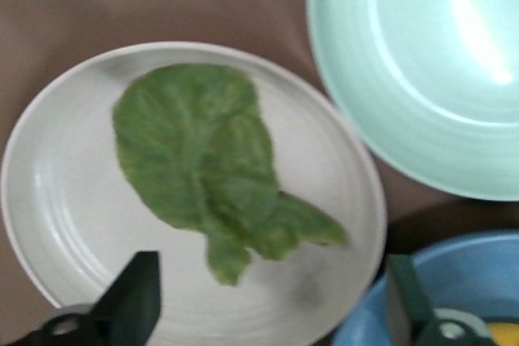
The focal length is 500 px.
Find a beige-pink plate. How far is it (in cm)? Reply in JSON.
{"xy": [57, 185], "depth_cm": 26.8}
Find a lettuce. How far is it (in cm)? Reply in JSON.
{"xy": [196, 154], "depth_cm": 24.5}
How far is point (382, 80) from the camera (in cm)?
23.8
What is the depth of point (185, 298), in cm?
29.8
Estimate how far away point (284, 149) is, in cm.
25.9
